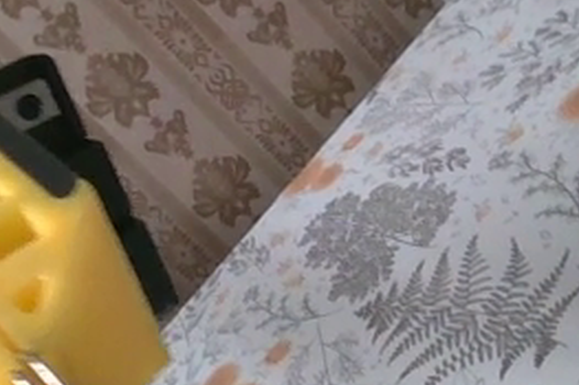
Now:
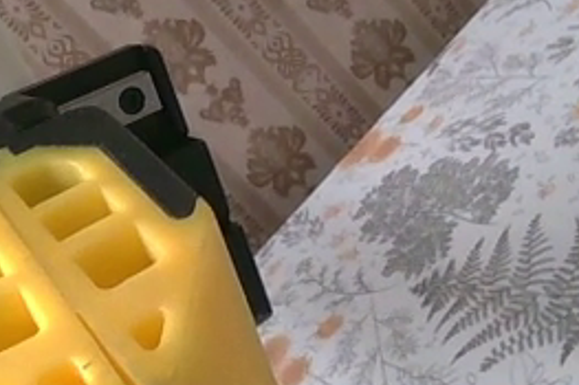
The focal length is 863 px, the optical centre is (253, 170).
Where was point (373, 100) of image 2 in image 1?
[314, 129]
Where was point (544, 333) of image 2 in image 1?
[484, 349]
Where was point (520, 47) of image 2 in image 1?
[454, 75]
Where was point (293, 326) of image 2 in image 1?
[242, 353]
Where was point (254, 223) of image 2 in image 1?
[201, 253]
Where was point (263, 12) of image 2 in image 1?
[204, 45]
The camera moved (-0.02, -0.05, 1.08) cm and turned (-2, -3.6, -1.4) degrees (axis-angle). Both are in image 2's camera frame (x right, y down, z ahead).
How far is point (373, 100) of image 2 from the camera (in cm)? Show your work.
Match in image 1: (314, 129)
Lens distortion: small
With the camera's turn undone = (314, 129) rotated by (2, 3.6, 1.4) degrees = (370, 101)
Disparity in x = 370 − 373 = -3 px, too small to triangulate
Depth ≈ 82.7 cm
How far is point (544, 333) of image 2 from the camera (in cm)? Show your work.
Match in image 1: (484, 349)
Lens distortion: small
With the camera's turn undone = (484, 349) rotated by (2, 3.6, 1.4) degrees = (537, 327)
Disparity in x = 537 − 544 = -7 px, too small to triangulate
Depth ≈ 41.1 cm
